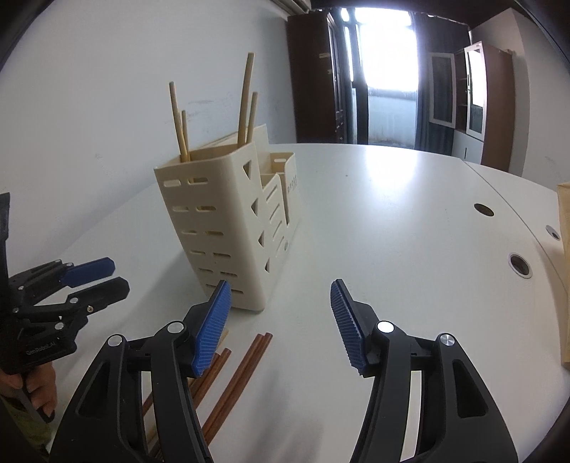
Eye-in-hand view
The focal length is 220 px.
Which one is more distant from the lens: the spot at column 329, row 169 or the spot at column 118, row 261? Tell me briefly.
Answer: the spot at column 329, row 169
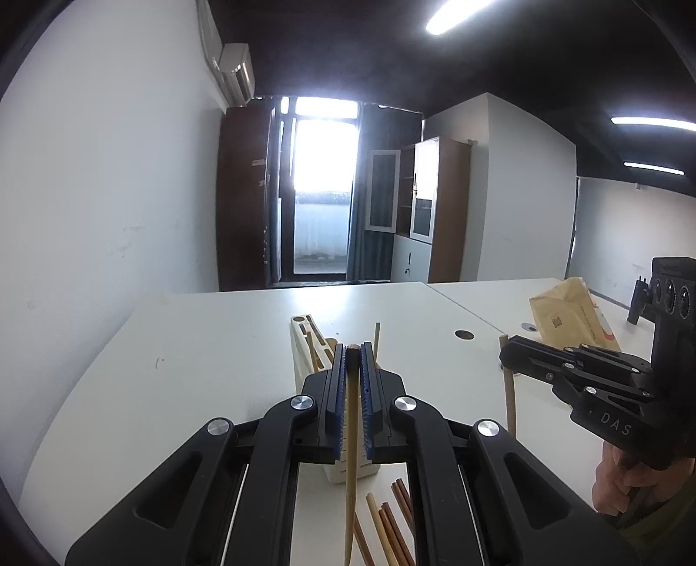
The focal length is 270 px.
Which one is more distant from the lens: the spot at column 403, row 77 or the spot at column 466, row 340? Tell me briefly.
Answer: the spot at column 403, row 77
